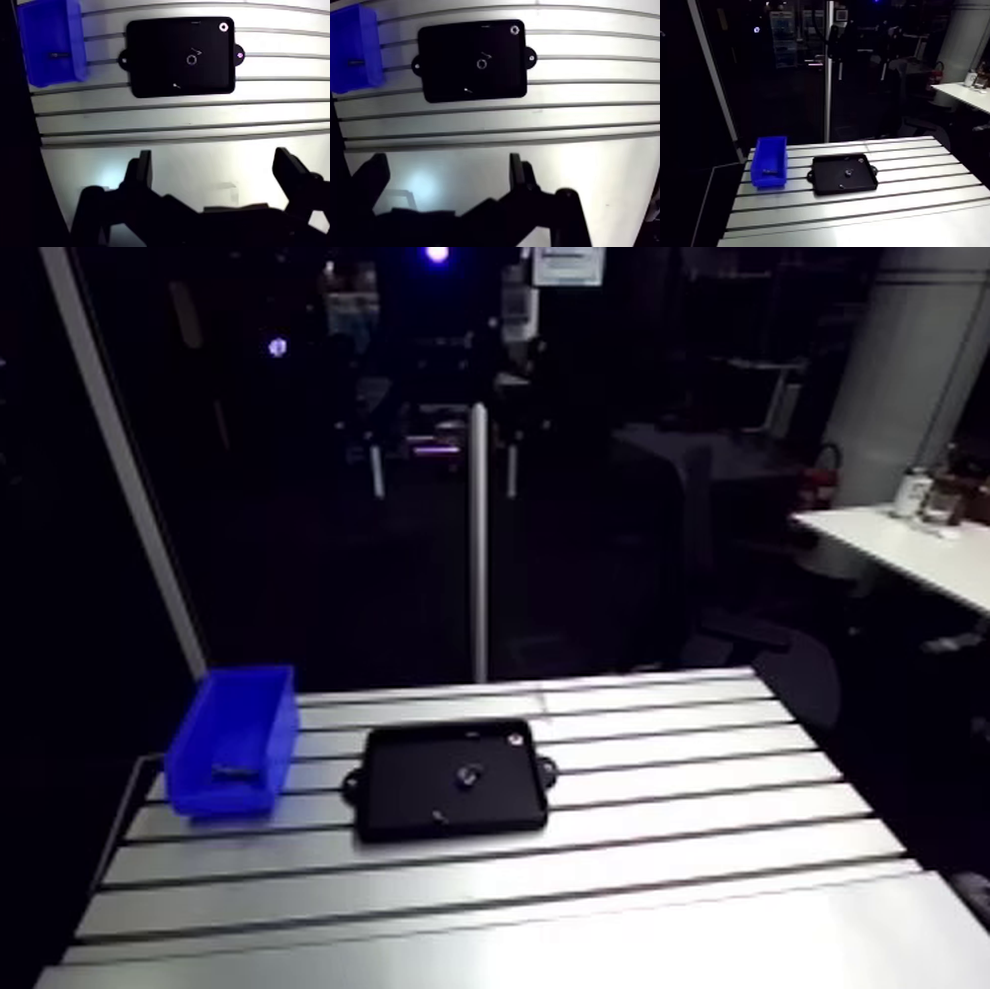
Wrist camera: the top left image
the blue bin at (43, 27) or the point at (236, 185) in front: the blue bin at (43, 27)
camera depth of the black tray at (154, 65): 18.7 in
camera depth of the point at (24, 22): 15.1 in
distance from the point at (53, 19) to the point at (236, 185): 21.4 in
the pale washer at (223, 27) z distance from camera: 17.6 in
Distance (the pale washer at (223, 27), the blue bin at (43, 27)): 14.2 in
